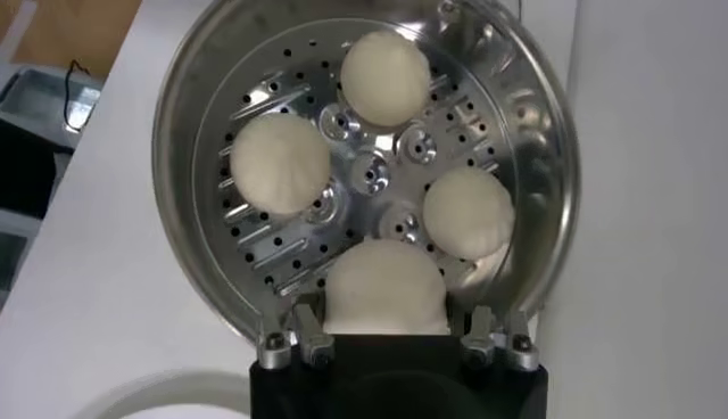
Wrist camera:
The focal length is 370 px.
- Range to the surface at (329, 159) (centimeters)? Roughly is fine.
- 30cm
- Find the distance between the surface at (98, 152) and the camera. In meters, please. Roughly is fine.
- 0.42m
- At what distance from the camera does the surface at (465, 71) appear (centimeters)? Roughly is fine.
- 35cm
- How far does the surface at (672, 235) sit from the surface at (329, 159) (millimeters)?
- 411mm
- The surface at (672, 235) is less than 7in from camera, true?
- no
